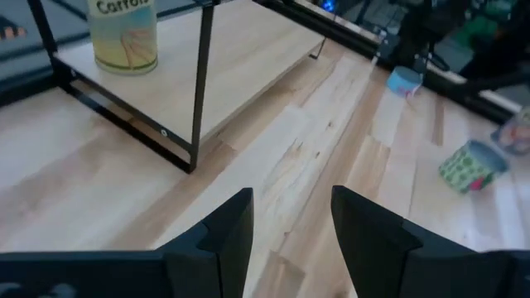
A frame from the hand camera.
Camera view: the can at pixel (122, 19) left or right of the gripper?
left
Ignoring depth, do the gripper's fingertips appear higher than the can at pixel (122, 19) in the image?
no
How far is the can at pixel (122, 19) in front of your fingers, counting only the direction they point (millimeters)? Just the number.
193
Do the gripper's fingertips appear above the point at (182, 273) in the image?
yes
